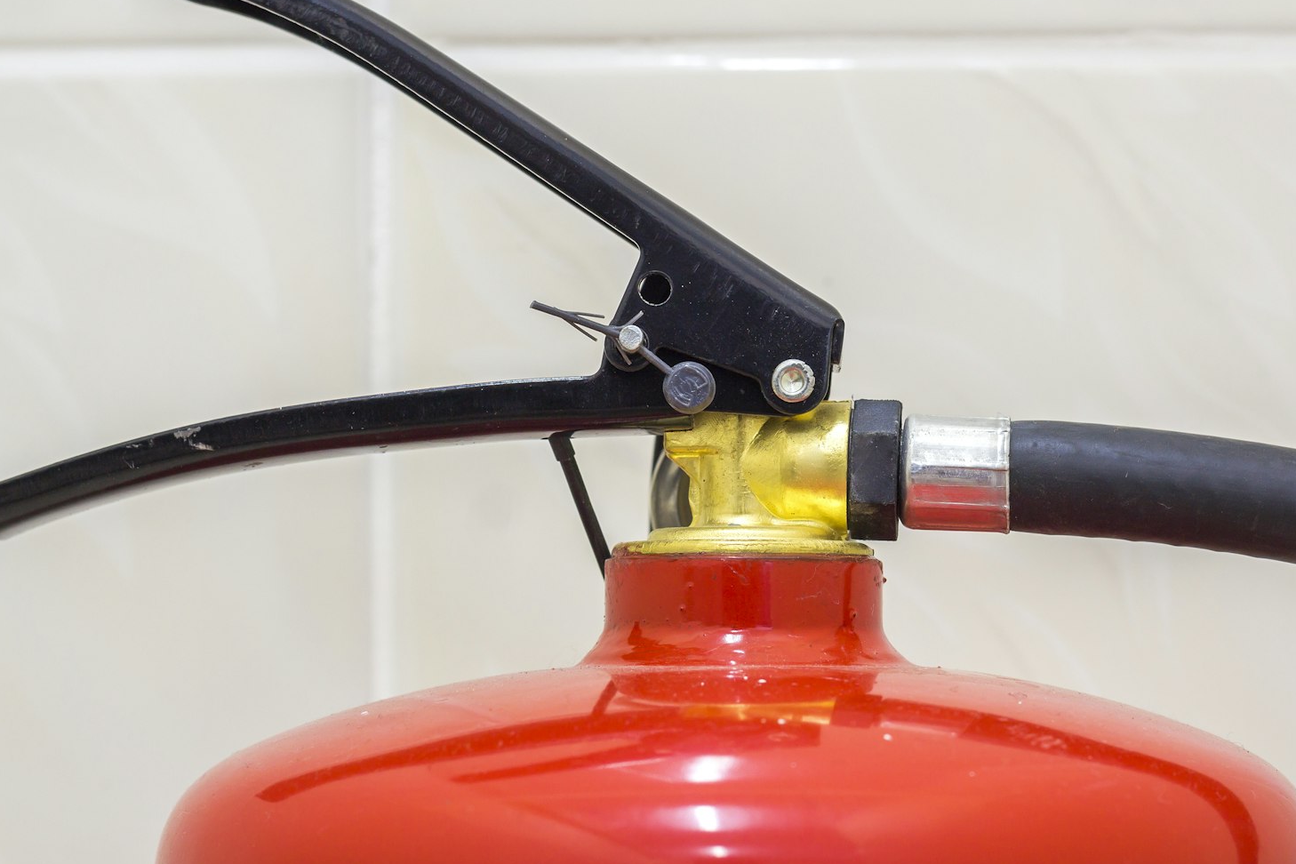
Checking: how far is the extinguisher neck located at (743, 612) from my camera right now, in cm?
28.5
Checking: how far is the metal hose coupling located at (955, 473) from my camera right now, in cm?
28.4
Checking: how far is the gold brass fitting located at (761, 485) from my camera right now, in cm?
28.9
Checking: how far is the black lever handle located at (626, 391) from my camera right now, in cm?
28.6
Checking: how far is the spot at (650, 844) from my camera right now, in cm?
24.2
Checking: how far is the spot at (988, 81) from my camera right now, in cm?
38.0
